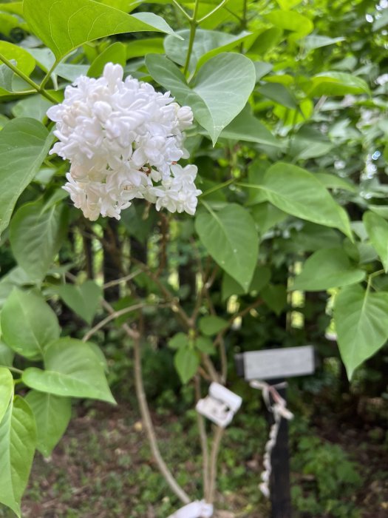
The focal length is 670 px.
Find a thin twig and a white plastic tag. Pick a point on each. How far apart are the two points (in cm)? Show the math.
Thin twig: pixel (145, 411), depth ≈ 147.3 cm
White plastic tag: pixel (219, 405), depth ≈ 130.1 cm
Gap in the image plane ≈ 16.5 cm
Depth gap = 147.3 − 130.1 = 17.2 cm
Straight-line distance = √(gap in the image plane² + depth gap²) = √(16.5² + 17.2²) = 23.8 cm
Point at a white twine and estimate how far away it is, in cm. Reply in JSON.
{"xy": [275, 427], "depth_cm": 136.6}
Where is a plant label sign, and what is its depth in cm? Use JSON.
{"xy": [276, 363], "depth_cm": 133.2}
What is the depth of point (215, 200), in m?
1.027
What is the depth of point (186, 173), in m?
0.840
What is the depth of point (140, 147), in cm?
75.3
